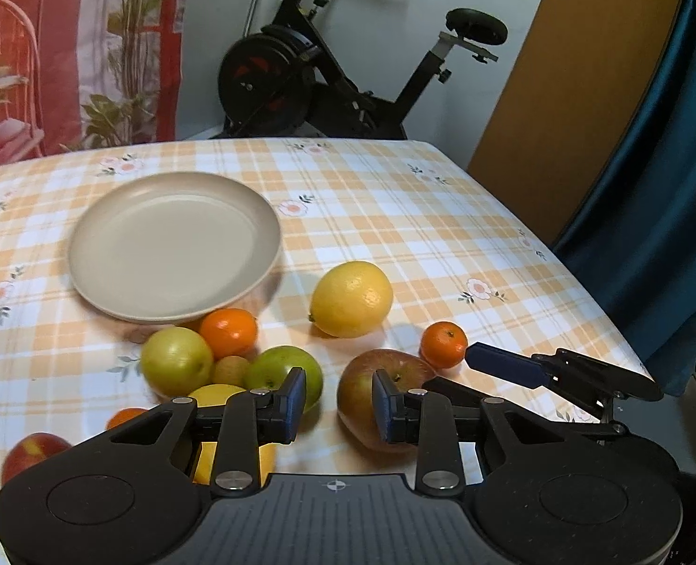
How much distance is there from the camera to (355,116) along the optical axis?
3.728ft

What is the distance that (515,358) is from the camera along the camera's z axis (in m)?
0.207

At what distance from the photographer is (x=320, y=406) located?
231mm

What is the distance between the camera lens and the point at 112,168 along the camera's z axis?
1.183 feet

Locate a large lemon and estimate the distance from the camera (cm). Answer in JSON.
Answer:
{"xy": [351, 300], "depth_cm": 24.4}

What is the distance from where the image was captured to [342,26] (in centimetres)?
122.4

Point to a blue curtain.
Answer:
(650, 187)

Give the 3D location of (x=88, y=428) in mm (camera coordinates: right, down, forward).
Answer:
(-169, 94, 169)

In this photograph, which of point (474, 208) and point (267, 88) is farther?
point (267, 88)

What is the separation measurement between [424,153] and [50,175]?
609 mm

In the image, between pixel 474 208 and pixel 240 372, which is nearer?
pixel 240 372

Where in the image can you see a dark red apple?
[368, 398]

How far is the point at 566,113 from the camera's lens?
650mm

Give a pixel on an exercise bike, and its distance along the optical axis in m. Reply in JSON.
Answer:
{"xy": [344, 79], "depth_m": 0.995}

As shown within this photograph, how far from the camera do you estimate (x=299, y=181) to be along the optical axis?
42.5cm

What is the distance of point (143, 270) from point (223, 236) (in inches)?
3.26

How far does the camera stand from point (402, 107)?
110.2 centimetres

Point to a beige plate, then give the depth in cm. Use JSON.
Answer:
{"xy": [175, 248], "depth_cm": 29.0}

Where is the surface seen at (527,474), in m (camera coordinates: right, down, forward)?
(0.037, 0.038, 0.056)

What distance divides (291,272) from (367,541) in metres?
0.279

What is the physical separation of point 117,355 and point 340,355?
6.64 inches

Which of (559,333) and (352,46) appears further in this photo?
(352,46)
